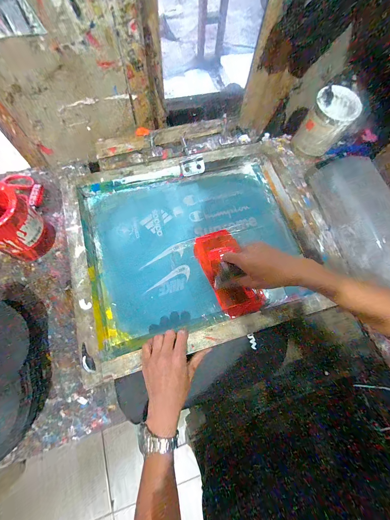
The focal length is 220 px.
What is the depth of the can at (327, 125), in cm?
58.3
